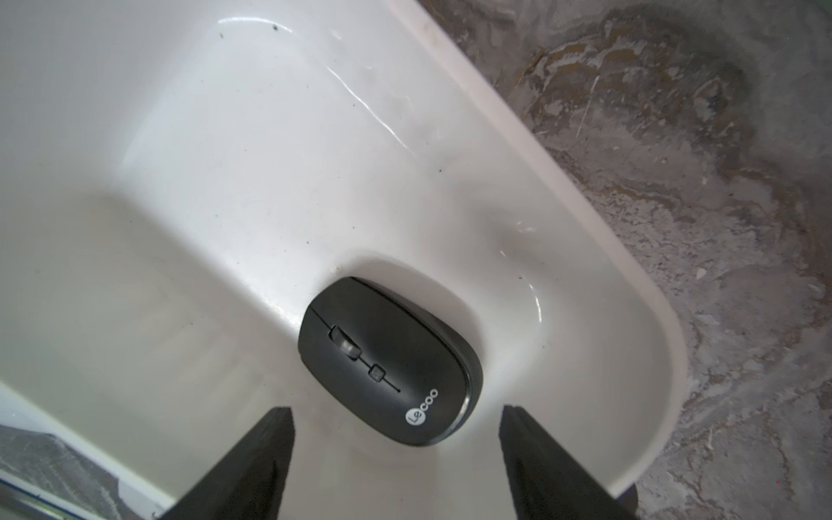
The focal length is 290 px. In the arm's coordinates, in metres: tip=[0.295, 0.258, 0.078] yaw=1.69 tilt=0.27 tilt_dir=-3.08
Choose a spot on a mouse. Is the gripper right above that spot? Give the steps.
Mouse: at (388, 358)
Where the gripper would land: (399, 352)
Offset right in the picture: about -0.005 m
Offset up in the picture: about -0.002 m
Picture right, in the arm's axes = (cos(yaw), sin(yaw)) = (cos(1.69), sin(1.69)) = (-0.119, 0.993)
Picture up, in the arm's axes = (-sin(yaw), cos(yaw)) = (-0.993, -0.119)
Move = offset right * picture right + offset up * picture up = -0.005 * (-0.119, 0.993) + (-0.002) * (-0.993, -0.119) = (0.003, -0.005) m
Target = tip + move = (0.295, 0.258) + (0.003, -0.005) = (0.298, 0.253) m
Length of the move = sqrt(0.003^2 + (-0.005)^2) = 0.006 m
Lined up (within 0.02 m)? 0.006 < 0.02, so yes
